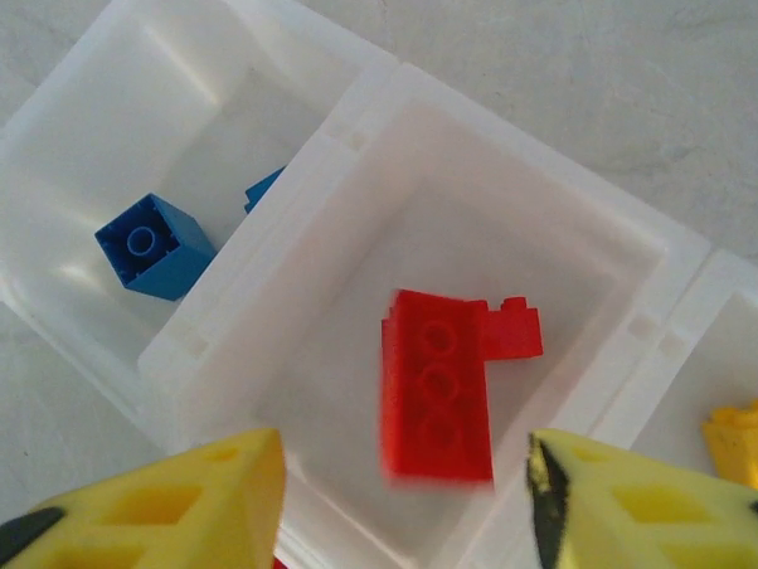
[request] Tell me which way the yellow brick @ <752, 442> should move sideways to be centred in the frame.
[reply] left
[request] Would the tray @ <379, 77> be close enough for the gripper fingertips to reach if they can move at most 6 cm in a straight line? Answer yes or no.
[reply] no
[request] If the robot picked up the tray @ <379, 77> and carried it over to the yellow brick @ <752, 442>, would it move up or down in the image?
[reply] down
